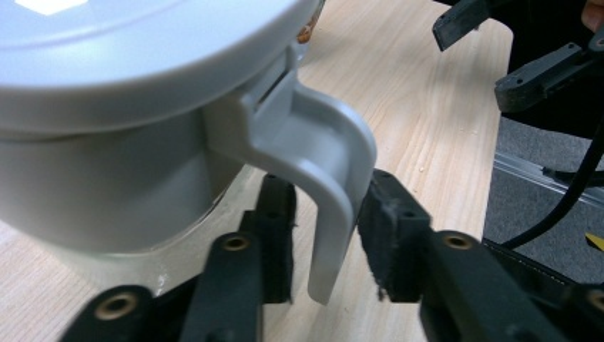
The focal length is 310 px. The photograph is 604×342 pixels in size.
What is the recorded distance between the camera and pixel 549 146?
1205mm

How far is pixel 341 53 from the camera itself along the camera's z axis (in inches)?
10.14

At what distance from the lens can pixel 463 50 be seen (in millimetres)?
288

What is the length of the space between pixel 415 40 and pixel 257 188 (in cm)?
22.4

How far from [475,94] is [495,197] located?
37.30 inches

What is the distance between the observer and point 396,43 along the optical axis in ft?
0.92

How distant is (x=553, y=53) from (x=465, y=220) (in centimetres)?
10.2

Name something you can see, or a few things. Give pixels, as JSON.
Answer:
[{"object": "lid", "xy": [130, 49]}]

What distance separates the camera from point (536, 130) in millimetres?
1257

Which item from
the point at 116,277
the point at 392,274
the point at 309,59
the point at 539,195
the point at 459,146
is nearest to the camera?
the point at 392,274

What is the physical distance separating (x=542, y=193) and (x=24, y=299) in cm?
133.4

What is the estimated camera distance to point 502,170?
3.635ft

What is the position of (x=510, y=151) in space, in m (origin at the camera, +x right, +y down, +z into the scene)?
(0.787, -0.074, 1.159)

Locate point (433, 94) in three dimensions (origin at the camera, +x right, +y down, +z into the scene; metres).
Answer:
(0.101, -0.059, 0.237)

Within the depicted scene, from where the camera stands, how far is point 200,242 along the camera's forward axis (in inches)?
5.11

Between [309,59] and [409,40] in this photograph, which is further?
[409,40]

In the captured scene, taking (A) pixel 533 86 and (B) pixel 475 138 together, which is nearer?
(A) pixel 533 86

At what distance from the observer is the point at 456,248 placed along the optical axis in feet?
0.22
